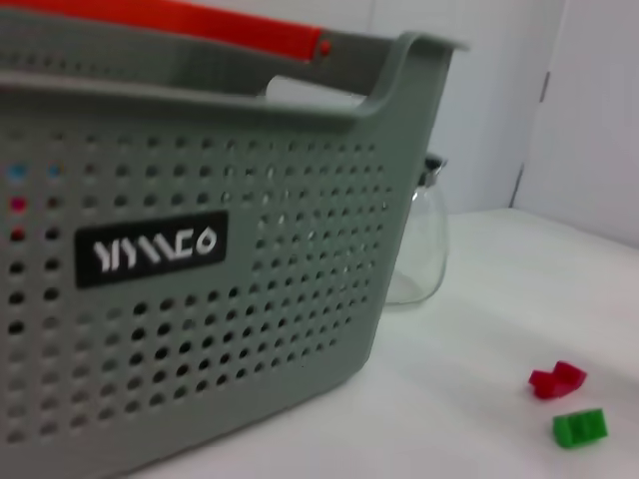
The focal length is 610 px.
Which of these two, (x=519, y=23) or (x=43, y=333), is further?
(x=519, y=23)

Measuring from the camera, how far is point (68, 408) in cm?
21.2

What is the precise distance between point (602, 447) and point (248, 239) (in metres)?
0.237

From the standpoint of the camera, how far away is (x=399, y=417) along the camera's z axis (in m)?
0.331

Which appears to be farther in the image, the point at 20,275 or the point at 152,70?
the point at 152,70

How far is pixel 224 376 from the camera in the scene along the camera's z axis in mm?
263

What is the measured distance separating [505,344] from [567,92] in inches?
22.17

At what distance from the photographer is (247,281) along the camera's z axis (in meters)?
0.250

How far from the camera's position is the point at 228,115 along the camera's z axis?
8.40 inches

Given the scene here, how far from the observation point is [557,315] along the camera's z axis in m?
0.526

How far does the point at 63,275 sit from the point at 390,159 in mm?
162

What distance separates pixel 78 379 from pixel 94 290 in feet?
0.108

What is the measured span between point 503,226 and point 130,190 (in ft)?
2.300

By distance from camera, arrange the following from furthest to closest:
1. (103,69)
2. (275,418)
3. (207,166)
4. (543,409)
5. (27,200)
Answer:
1. (103,69)
2. (543,409)
3. (275,418)
4. (207,166)
5. (27,200)

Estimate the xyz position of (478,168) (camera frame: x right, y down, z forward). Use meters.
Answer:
(0.229, -0.105, 0.846)

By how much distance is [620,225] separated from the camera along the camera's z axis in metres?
0.849

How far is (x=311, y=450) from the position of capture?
0.953 ft

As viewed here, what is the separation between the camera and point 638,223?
2.737ft

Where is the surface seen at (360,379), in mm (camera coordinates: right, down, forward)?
(28, 81, 362)

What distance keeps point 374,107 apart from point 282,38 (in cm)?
19.3

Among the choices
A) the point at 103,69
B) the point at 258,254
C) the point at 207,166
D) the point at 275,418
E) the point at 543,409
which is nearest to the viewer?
the point at 207,166

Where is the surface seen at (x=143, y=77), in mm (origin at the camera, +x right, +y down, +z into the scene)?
(-125, -122, 450)

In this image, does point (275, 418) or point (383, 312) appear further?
point (383, 312)
